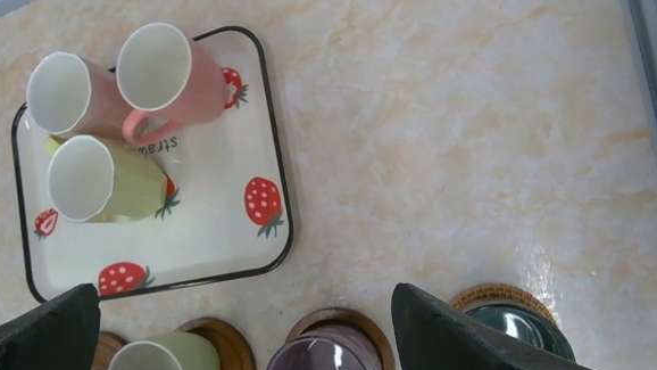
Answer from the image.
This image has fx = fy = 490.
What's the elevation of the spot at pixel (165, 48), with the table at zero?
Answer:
0.090 m
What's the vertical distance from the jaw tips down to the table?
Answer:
0.347 m
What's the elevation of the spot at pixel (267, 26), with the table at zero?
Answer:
0.000 m
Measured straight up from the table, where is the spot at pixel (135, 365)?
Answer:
0.096 m
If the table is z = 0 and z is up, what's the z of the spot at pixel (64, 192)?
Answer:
0.111 m
